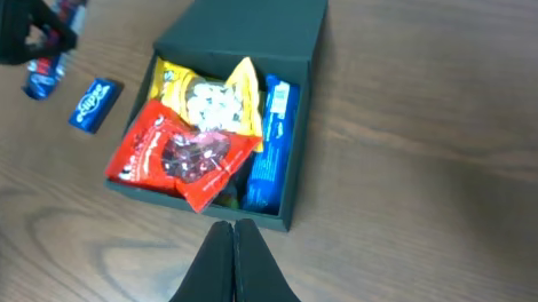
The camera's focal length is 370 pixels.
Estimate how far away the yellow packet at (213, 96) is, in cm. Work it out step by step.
Real span ≈ 13.8 cm
Edges: (149, 98), (259, 96)
Span in the image = sqrt((259 - 149)^2 + (98 - 96)^2) = 110 px
Distance = focal length * real span / span in the image = 370 * 13.8 / 110 = 46.4 cm
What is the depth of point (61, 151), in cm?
53.2
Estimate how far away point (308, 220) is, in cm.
41.9
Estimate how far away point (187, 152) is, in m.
0.41
